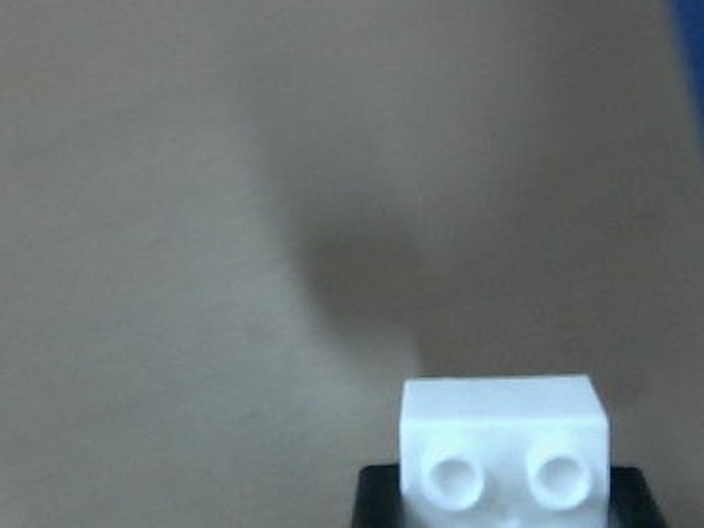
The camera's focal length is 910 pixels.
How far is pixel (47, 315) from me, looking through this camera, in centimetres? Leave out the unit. 21.6
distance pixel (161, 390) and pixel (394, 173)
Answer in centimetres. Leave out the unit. 7.3
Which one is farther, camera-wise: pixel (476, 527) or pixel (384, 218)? pixel (384, 218)
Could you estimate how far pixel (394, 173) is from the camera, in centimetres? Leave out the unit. 20.0
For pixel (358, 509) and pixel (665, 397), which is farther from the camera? pixel (665, 397)
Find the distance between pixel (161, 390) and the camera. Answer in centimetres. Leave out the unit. 21.5
